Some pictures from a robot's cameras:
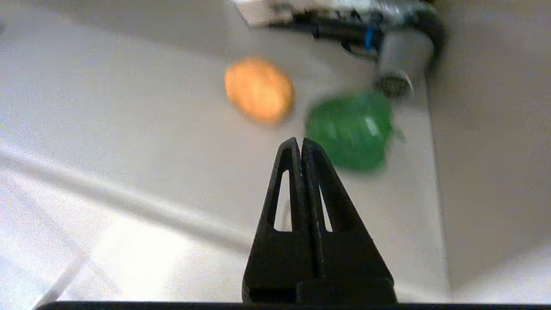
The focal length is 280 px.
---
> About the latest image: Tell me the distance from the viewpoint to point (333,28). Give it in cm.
46.1
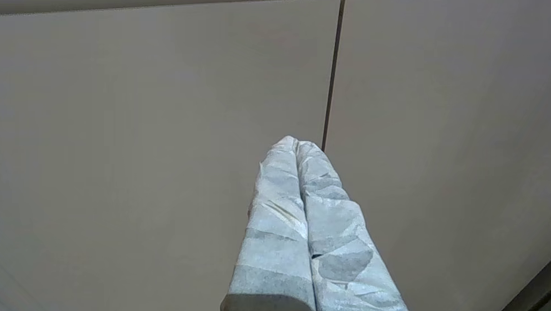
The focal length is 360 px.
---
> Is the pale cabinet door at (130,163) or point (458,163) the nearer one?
pale cabinet door at (130,163)
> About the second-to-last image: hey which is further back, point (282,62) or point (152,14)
point (152,14)
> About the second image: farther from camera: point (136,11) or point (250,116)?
point (250,116)
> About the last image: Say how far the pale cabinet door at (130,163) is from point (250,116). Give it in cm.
13.2
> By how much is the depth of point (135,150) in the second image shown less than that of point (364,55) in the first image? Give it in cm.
8.6
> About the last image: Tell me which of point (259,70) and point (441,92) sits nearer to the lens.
point (259,70)
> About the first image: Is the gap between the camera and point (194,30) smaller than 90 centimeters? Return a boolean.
true
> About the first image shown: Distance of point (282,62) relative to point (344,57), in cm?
10.1
